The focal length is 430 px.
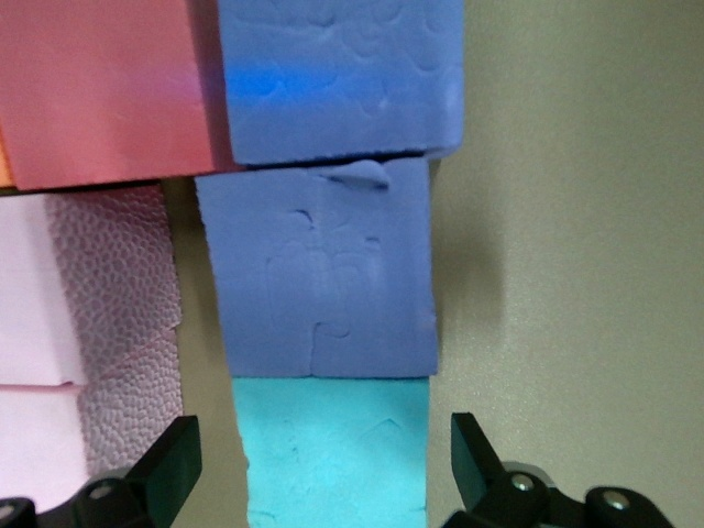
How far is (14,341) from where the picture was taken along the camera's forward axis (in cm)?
12.9

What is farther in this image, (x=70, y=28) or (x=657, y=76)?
(x=657, y=76)

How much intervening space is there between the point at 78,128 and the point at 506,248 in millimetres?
147

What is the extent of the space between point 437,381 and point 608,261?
83 mm

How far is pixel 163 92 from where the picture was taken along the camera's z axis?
109 mm

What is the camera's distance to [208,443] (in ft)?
0.667

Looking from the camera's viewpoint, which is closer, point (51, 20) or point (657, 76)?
point (51, 20)

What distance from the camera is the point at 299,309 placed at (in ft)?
0.377

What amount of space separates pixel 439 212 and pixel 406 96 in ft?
0.235

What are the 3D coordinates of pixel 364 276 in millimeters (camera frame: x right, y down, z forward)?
(3, 3, 111)

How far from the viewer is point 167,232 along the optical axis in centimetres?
17.7

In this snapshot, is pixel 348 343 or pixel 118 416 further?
pixel 118 416

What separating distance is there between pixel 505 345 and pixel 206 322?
129 mm

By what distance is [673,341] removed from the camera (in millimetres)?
167

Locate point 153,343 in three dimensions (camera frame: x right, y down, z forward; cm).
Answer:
(-8.2, 3.2, 17.2)

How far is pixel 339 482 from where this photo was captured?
12.8 cm

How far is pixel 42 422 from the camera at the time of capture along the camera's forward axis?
135 mm

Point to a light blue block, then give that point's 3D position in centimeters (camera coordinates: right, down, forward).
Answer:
(336, 452), at (-0.6, 5.5, 12.5)
